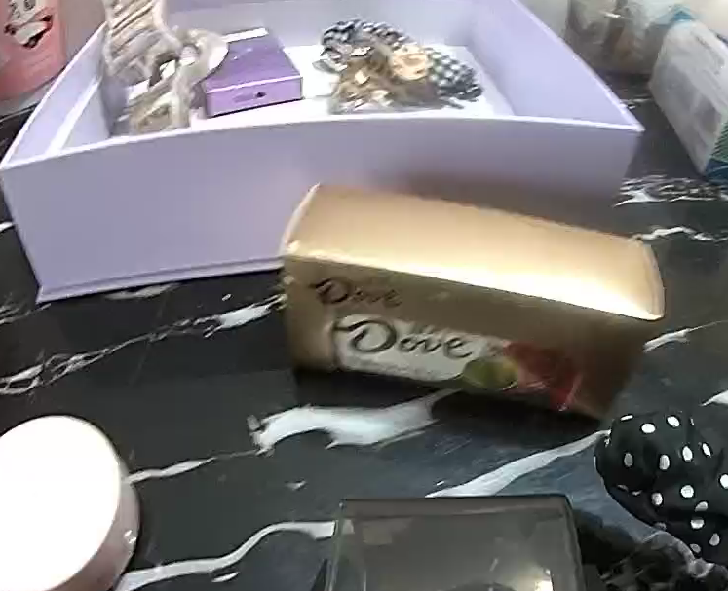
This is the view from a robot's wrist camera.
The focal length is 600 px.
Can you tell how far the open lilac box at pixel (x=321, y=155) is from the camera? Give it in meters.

Depth: 0.192 meters.

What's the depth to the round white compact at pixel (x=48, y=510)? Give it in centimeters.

It's roughly 12.7 centimeters from the lens.

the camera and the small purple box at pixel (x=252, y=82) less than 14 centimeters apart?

no

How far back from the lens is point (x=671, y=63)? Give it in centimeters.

33.6 centimeters from the camera.

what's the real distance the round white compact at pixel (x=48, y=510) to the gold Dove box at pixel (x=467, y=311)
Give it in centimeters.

It comes to 11.9 centimeters.

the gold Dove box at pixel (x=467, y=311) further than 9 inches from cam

no

